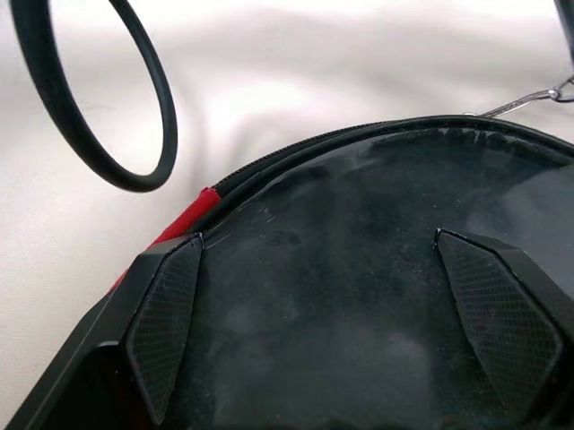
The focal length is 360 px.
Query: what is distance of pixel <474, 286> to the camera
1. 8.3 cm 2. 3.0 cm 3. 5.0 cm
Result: 1
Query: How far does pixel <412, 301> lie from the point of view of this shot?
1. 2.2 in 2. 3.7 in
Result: 2
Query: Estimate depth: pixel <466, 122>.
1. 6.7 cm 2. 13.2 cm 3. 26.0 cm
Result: 2
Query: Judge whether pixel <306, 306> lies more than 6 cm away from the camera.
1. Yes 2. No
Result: 1
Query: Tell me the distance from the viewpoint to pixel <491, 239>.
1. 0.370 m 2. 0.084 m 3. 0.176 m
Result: 2
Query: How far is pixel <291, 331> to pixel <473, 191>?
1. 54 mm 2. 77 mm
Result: 2
